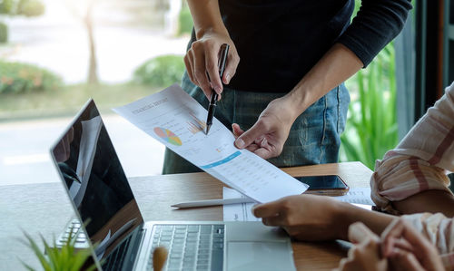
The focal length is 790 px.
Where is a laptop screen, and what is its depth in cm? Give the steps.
Position in the image: (96, 181)
Opposite edges: (76, 118), (116, 245)
Size in the image = √((116 - 76)² + (245 - 118)²) = 133 px
True size ≈ 17.0 cm
Depth = focal length × true size / size in the image = 790 × 17.0 / 133 = 101.0 cm
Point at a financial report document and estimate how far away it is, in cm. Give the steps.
Position in the image: (210, 148)
Opposite edges: (137, 101), (301, 193)
Size in the image = √((301 - 137)² + (193 - 101)²) = 188 px
True size ≈ 27.9 cm
Depth = focal length × true size / size in the image = 790 × 27.9 / 188 = 117.2 cm
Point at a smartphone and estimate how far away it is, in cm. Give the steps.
Position in the image: (324, 185)
Opposite edges: (295, 178), (348, 188)
Size in the image = √((348 - 295)² + (188 - 178)²) = 54 px
True size ≈ 8.3 cm
Depth = focal length × true size / size in the image = 790 × 8.3 / 54 = 121.4 cm
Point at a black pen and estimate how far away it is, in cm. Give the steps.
Position in the image: (213, 93)
Opposite edges: (206, 133), (226, 43)
Size in the image = √((226 - 206)² + (133 - 43)²) = 92 px
True size ≈ 14.7 cm
Depth = focal length × true size / size in the image = 790 × 14.7 / 92 = 126.2 cm
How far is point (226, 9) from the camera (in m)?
1.37
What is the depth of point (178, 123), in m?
1.19
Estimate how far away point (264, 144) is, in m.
1.24
